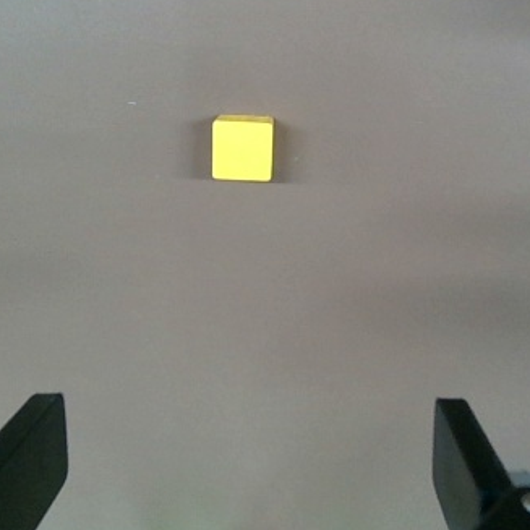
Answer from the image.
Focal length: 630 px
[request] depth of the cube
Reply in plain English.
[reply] Roughly 52.2 cm from the viewpoint.
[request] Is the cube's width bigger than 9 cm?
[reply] No.
